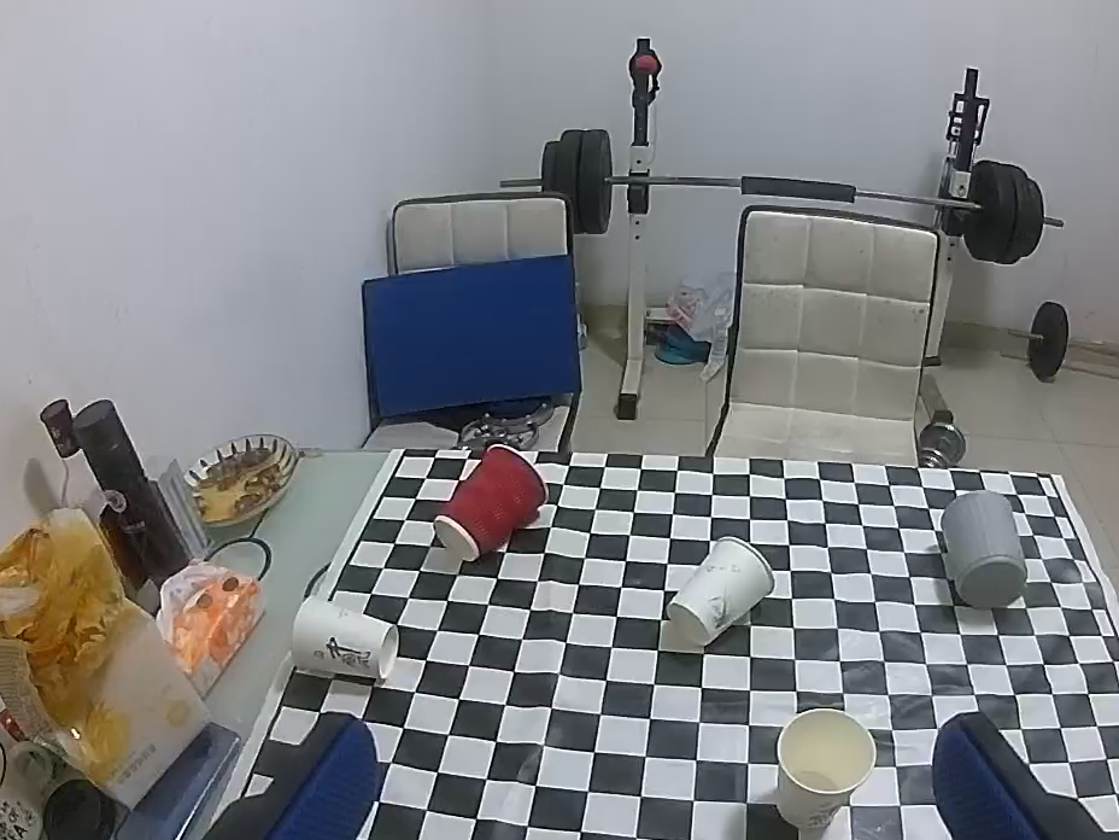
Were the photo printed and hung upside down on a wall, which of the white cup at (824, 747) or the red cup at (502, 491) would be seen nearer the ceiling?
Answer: the white cup
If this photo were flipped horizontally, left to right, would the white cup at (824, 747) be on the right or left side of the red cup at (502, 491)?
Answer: left
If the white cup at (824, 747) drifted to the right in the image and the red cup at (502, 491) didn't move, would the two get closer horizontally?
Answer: no
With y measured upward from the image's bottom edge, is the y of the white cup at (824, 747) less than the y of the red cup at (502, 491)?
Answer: yes
